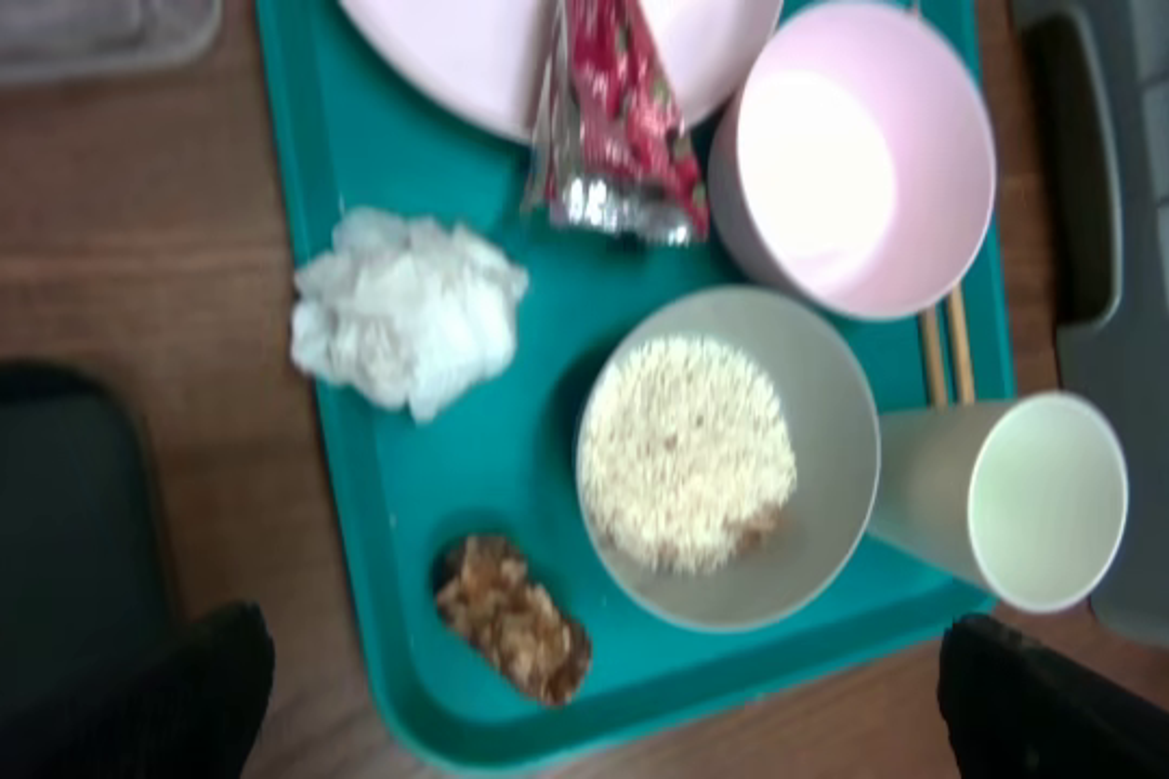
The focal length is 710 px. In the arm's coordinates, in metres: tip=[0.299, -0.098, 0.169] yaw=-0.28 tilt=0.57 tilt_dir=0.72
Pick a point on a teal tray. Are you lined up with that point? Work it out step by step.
Teal tray: pixel (455, 477)
Spot straight below the gripper: (450, 488)
Gap right in the picture ≈ 0.002 m
Gap up in the picture ≈ 0.004 m
Picture right, in the arm's axes = (cos(yaw), sin(yaw)) = (cos(-0.28), sin(-0.28)) = (0.961, -0.276)
Picture up, in the arm's axes = (-sin(yaw), cos(yaw)) = (0.276, 0.961)
Move = gap right * picture right + gap up * picture up = 0.002 * (0.961, -0.276) + 0.004 * (0.276, 0.961) = (0.003, 0.003) m
Goal = tip + move = (0.299, -0.098) + (0.003, 0.003) = (0.302, -0.095) m
Length of the move = sqrt(0.003^2 + 0.003^2) = 0.004 m
Lined up (within 0.02 m)? 0.004 < 0.02, so yes
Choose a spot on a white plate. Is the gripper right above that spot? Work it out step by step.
White plate: pixel (460, 44)
Spot straight below the gripper: (450, 488)
Gap right in the picture ≈ 0.000 m
Gap up in the picture ≈ 0.164 m
Picture right, in the arm's axes = (cos(yaw), sin(yaw)) = (cos(-0.28), sin(-0.28)) = (0.961, -0.276)
Picture up, in the arm's axes = (-sin(yaw), cos(yaw)) = (0.276, 0.961)
Move = gap right * picture right + gap up * picture up = 0.000 * (0.961, -0.276) + 0.164 * (0.276, 0.961) = (0.045, 0.158) m
Goal = tip + move = (0.299, -0.098) + (0.045, 0.158) = (0.344, 0.060) m
Length of the move = sqrt(0.045^2 + 0.158^2) = 0.164 m
Lined up (within 0.02 m)? 0.164 >= 0.02, so no
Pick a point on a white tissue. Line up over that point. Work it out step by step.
White tissue: pixel (412, 293)
Spot straight below the gripper: (450, 488)
Gap right in the picture ≈ -0.017 m
Gap up in the picture ≈ 0.067 m
Picture right, in the arm's axes = (cos(yaw), sin(yaw)) = (cos(-0.28), sin(-0.28)) = (0.961, -0.276)
Picture up, in the arm's axes = (-sin(yaw), cos(yaw)) = (0.276, 0.961)
Move = gap right * picture right + gap up * picture up = -0.017 * (0.961, -0.276) + 0.067 * (0.276, 0.961) = (0.002, 0.069) m
Goal = tip + move = (0.299, -0.098) + (0.002, 0.069) = (0.301, -0.029) m
Length of the move = sqrt(0.002^2 + 0.069^2) = 0.069 m
Lined up before the move (within 0.02 m)? 0.069 >= 0.02, so no
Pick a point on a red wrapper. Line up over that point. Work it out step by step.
Red wrapper: pixel (618, 174)
Spot straight below the gripper: (450, 488)
Gap right in the picture ≈ 0.048 m
Gap up in the picture ≈ 0.108 m
Picture right, in the arm's axes = (cos(yaw), sin(yaw)) = (cos(-0.28), sin(-0.28)) = (0.961, -0.276)
Picture up, in the arm's axes = (-sin(yaw), cos(yaw)) = (0.276, 0.961)
Move = gap right * picture right + gap up * picture up = 0.048 * (0.961, -0.276) + 0.108 * (0.276, 0.961) = (0.076, 0.091) m
Goal = tip + move = (0.299, -0.098) + (0.076, 0.091) = (0.375, -0.007) m
Length of the move = sqrt(0.076^2 + 0.091^2) = 0.119 m
Lined up before the move (within 0.02 m)? 0.119 >= 0.02, so no
